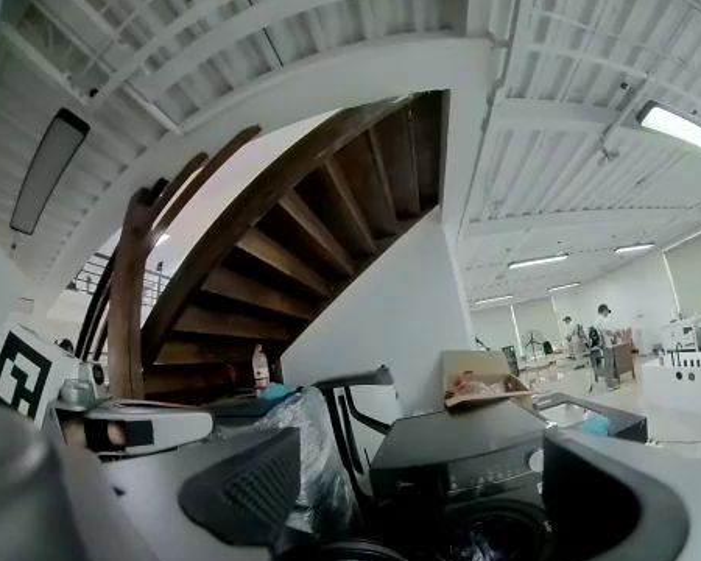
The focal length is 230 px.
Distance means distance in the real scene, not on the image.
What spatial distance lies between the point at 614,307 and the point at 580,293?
2.728ft

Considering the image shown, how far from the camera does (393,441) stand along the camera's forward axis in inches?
28.44

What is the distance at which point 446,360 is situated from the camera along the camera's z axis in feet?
5.718

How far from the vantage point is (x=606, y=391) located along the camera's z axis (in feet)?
6.916

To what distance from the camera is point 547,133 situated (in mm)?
1304

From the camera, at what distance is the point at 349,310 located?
2.118 metres

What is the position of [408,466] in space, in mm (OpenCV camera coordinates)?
(134, 504, 505)

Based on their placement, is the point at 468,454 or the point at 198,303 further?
the point at 198,303

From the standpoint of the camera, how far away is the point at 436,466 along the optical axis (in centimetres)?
47.4

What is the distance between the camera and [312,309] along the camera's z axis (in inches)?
85.46

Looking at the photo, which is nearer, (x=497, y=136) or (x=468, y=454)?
(x=468, y=454)

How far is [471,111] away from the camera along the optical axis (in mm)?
1069

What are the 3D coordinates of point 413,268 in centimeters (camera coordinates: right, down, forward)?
(56.2, -11.4, 208.2)

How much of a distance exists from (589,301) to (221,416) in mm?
6108

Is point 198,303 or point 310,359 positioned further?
point 310,359

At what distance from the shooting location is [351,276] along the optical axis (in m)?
2.137

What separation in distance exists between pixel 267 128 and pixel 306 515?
1683mm

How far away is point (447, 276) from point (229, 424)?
191.2 centimetres

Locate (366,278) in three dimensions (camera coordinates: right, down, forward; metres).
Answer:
(0.145, -0.023, 2.150)

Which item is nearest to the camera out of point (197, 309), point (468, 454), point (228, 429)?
point (468, 454)

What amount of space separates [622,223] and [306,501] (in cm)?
502.7

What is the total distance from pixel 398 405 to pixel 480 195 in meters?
2.148

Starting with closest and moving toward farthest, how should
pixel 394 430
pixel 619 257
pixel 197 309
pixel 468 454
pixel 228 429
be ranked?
1. pixel 468 454
2. pixel 228 429
3. pixel 394 430
4. pixel 197 309
5. pixel 619 257
